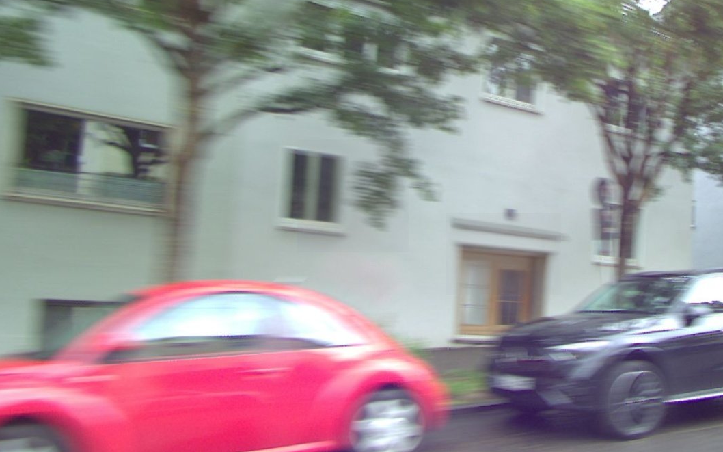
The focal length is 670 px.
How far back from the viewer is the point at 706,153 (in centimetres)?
1129

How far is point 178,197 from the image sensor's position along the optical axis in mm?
7611

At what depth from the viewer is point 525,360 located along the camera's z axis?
6.39m

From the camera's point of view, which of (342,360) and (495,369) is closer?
(342,360)

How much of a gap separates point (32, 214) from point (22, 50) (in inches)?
95.2

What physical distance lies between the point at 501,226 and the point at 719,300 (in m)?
6.51

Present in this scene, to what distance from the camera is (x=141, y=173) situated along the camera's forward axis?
503 inches

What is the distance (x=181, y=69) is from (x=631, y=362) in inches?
210

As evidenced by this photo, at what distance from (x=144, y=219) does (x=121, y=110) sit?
1.61 m

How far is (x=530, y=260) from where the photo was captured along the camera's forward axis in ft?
46.0

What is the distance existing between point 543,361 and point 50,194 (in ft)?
25.5

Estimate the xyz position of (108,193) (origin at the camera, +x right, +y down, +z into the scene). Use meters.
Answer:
(-3.73, -0.45, 10.96)

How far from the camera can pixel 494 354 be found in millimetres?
6965

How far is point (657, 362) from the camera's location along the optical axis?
20.6 feet

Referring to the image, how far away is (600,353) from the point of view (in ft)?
19.6

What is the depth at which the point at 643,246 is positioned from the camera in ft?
48.9

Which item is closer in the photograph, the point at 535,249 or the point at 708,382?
the point at 708,382

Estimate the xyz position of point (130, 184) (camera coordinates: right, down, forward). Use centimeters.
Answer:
(-349, -59, 1119)

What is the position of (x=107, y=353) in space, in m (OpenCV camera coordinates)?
(-1.65, 0.82, 4.78)

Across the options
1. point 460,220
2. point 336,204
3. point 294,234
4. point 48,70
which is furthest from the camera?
point 336,204

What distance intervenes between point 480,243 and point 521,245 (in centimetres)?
107

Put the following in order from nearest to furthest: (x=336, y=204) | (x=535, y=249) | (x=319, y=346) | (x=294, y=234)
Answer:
(x=319, y=346)
(x=294, y=234)
(x=535, y=249)
(x=336, y=204)

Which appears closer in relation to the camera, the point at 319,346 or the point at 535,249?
the point at 319,346
